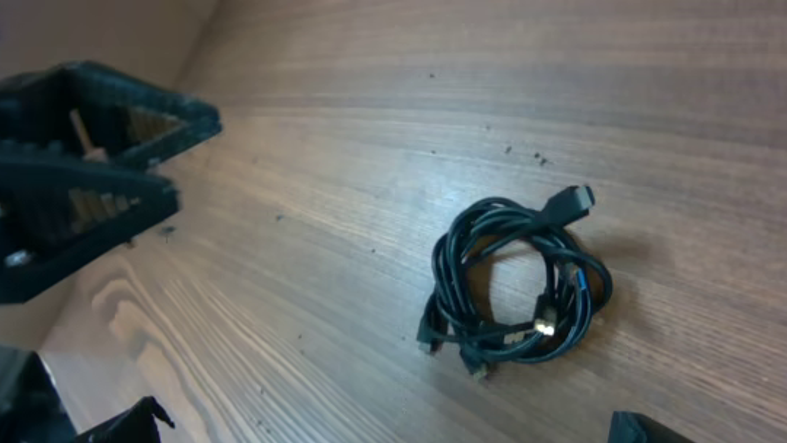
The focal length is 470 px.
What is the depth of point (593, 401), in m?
0.29
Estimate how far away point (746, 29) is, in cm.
31.2
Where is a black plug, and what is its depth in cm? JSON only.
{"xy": [567, 206], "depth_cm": 29.0}
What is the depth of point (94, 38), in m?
0.76
